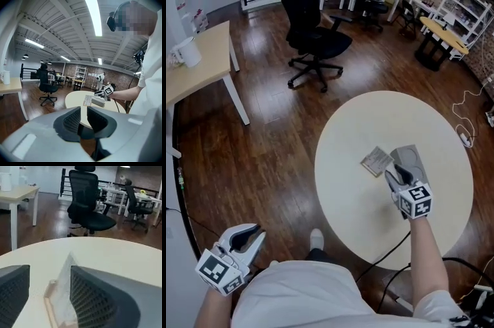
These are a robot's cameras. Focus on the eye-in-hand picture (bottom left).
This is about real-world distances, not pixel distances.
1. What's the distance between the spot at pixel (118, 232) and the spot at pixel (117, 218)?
About 1.01 meters.
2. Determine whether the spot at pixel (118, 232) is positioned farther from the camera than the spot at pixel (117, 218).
Nope.
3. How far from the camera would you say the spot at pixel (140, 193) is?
About 3.44 meters.
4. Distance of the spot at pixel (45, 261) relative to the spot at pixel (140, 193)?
About 4.02 meters.
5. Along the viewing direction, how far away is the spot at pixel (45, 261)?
About 0.39 meters.
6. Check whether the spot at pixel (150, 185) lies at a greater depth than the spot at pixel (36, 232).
Yep.
